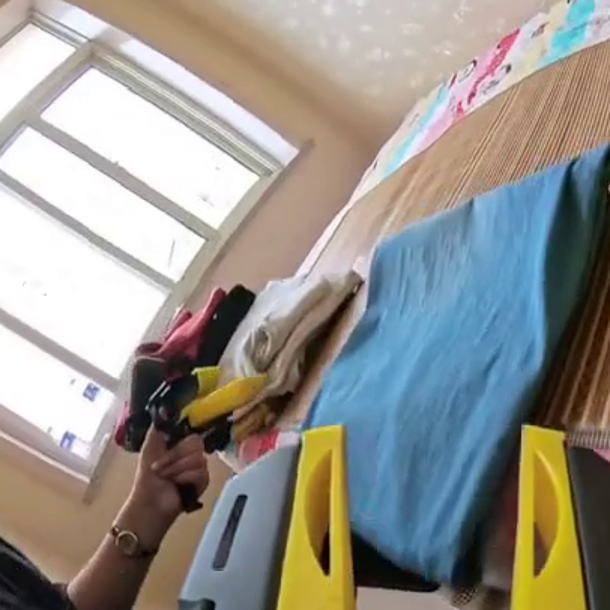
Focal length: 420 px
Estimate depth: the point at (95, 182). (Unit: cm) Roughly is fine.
The point at (95, 182) sits about 208 cm away.
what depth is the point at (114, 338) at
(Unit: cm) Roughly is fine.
That's 194 cm.
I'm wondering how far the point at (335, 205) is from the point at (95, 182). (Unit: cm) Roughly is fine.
~121 cm
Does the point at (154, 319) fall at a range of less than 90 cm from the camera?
no
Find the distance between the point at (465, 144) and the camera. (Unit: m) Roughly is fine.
Looks like 0.82 m.
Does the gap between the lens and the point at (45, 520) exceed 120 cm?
yes
